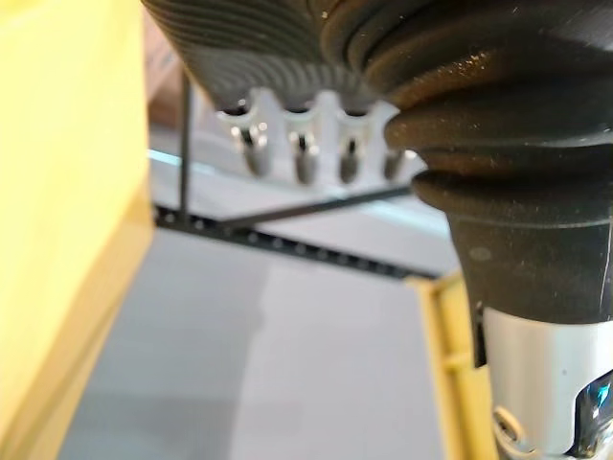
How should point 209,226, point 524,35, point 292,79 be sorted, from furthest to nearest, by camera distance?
point 209,226, point 292,79, point 524,35

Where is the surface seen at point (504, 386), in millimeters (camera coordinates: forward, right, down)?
(61, 40, 31)

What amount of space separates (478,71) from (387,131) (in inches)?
1.06

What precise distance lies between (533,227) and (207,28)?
0.09m

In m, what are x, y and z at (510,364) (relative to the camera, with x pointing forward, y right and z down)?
(0.060, 0.040, 0.026)

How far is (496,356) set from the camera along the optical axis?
63mm

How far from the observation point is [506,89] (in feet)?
0.16

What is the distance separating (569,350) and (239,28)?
9.9 cm

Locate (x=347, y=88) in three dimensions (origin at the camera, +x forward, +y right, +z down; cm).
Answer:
(9.1, 1.0, -4.7)

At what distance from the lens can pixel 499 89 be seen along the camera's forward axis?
49 mm

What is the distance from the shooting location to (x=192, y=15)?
2.81 inches

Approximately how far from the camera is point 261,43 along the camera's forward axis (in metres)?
0.08

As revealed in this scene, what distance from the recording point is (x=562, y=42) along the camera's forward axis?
43 millimetres

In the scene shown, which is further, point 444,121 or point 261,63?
point 261,63

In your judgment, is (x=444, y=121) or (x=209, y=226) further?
(x=209, y=226)

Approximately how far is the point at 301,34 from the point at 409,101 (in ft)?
0.10

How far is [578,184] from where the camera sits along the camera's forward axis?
47 mm

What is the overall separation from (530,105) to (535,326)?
0.04 meters

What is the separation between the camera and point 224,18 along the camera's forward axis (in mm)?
70

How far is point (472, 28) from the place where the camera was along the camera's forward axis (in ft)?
0.15

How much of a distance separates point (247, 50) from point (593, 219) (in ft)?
0.28

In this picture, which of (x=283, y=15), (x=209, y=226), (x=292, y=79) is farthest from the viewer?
(x=209, y=226)
